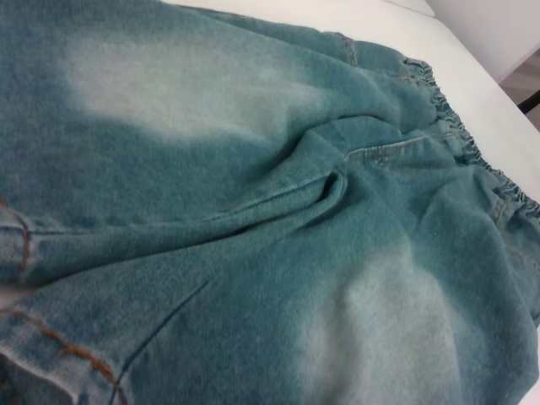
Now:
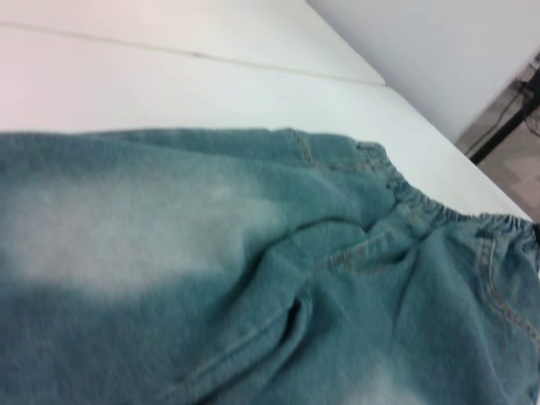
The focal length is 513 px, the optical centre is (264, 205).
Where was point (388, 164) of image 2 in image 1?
[433, 84]
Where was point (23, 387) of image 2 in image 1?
[88, 187]
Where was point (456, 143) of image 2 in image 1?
[501, 84]
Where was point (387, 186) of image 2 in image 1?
[430, 100]
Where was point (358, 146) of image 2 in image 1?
[405, 61]
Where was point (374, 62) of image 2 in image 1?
out of view
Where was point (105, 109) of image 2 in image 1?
out of view
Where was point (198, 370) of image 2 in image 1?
[241, 205]
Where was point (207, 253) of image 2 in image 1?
[253, 122]
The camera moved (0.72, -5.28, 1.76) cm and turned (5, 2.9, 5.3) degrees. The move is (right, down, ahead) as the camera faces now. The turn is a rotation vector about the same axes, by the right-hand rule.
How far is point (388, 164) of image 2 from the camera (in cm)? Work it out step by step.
In image 1: (433, 84)
Lens distortion: small
Corrected for the turn = (433, 84) rotated by (-5, -2.9, -5.3) degrees = (393, 118)
Parallax in y = 118 - 164 = -46 px
Pixels from centre = 118 - 205 = -87 px
Depth = (focal length * move down - pixels from centre * move ahead) / parallax = (513 * (-5.28) - (-87) * 1.76) / (-46) = (-2708.64 - (-153.12)) / (-46) = -2555.52 / (-46) = 55.6 cm
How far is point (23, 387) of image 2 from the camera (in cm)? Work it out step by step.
In image 1: (88, 187)
Lens distortion: small
Corrected for the turn = (88, 187) rotated by (-5, -2.9, -5.3) degrees = (59, 250)
Parallax in y = 250 - 387 = -137 px
Pixels from centre = 250 - 205 = 45 px
Depth = (focal length * move down - pixels from centre * move ahead) / parallax = (513 * (-5.28) - 45 * 1.76) / (-137) = (-2708.64 - 79.2) / (-137) = -2787.84 / (-137) = 20.3 cm
